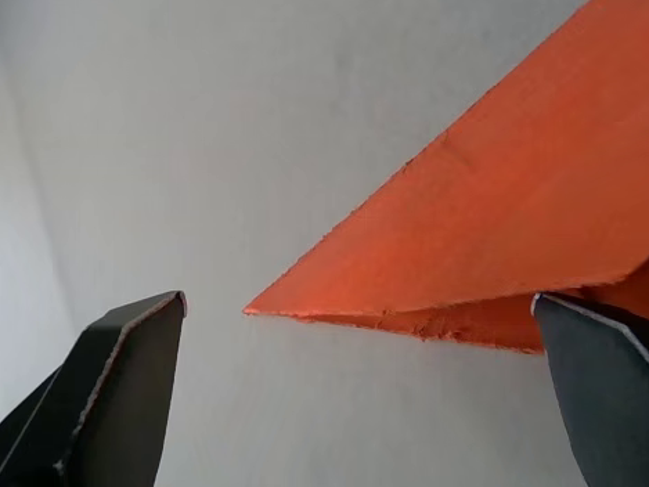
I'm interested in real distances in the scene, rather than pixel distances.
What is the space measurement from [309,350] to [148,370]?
7.2 cm

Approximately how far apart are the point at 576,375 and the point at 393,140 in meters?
0.086

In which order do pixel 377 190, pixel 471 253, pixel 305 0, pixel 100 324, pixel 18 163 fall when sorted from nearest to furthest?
1. pixel 100 324
2. pixel 471 253
3. pixel 377 190
4. pixel 305 0
5. pixel 18 163

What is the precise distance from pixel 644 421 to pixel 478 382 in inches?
2.09

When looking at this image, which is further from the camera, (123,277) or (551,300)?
(123,277)

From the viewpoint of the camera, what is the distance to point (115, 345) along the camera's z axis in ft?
0.235

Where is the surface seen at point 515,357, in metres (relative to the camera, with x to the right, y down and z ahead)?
(0.041, 0.025, 0.117)

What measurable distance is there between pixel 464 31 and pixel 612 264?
90 millimetres

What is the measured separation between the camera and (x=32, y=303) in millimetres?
223

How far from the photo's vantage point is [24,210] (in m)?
0.241

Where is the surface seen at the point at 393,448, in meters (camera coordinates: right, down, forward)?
(0.017, 0.049, 0.128)

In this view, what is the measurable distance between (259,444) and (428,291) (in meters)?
0.069

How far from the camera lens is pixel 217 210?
18.3 cm

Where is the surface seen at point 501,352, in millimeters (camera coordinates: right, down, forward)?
(39, 24, 120)

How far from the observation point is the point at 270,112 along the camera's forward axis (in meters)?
0.182

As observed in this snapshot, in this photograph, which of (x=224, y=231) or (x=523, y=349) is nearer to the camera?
(x=523, y=349)

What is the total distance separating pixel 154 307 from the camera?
87mm

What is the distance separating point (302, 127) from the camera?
0.174m

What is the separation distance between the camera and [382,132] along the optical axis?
156 millimetres

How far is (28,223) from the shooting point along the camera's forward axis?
9.33 inches

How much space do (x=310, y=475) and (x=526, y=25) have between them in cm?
12.7

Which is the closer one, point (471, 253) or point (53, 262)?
point (471, 253)

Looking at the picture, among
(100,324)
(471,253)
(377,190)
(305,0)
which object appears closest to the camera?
(100,324)
